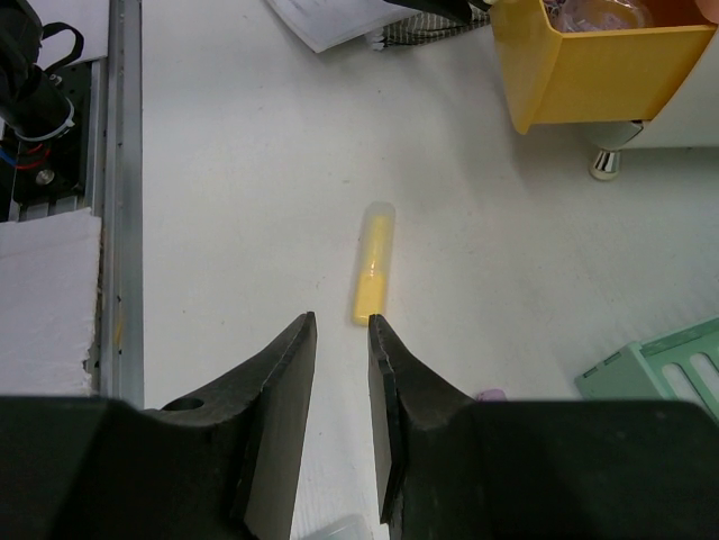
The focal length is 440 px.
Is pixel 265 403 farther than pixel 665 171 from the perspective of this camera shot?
No

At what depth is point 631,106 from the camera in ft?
0.974

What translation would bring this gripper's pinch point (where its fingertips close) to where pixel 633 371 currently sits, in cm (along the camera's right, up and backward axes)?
(16.8, -4.0, -10.8)

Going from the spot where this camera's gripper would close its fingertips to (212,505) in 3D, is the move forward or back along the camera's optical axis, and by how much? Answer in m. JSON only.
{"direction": "back", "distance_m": 0.091}

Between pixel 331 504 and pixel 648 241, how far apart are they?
1.109 feet

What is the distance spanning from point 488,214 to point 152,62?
44.5 centimetres

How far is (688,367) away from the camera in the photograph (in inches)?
12.83

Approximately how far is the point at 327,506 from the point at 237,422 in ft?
0.924

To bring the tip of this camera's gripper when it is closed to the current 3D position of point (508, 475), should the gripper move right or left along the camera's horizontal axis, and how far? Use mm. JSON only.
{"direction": "right", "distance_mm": 17}

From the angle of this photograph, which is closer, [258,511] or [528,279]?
[258,511]

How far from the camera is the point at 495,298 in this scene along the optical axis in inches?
14.39

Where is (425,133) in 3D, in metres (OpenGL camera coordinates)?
(0.067, 0.147, -0.450)

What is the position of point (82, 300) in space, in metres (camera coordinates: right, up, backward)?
(-0.249, -0.022, -0.391)

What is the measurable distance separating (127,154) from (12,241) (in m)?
0.144

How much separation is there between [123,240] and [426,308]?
308mm

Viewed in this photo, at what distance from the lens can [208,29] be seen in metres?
0.553

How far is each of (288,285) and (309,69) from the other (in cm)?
27.5

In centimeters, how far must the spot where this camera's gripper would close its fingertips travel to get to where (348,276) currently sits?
23.6

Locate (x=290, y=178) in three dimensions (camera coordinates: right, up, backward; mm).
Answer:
(-69, 98, -437)

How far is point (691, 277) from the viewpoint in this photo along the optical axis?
14.18 inches

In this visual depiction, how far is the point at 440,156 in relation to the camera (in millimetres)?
435

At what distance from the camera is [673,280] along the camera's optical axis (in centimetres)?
36.0

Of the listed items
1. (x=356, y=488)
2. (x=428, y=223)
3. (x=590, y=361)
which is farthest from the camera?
(x=428, y=223)

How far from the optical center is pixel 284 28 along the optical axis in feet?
1.781

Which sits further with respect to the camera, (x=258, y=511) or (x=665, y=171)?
(x=665, y=171)

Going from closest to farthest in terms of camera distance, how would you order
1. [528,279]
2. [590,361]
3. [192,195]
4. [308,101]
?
[590,361], [528,279], [192,195], [308,101]

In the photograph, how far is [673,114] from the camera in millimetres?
302
